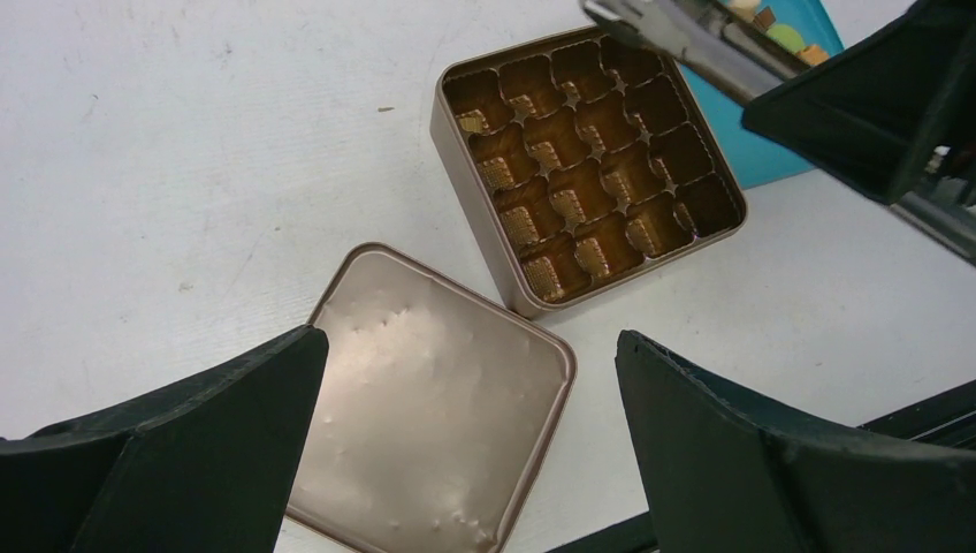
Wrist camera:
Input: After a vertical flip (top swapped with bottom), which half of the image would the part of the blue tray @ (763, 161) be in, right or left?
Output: right
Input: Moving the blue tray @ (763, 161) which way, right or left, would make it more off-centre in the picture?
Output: right
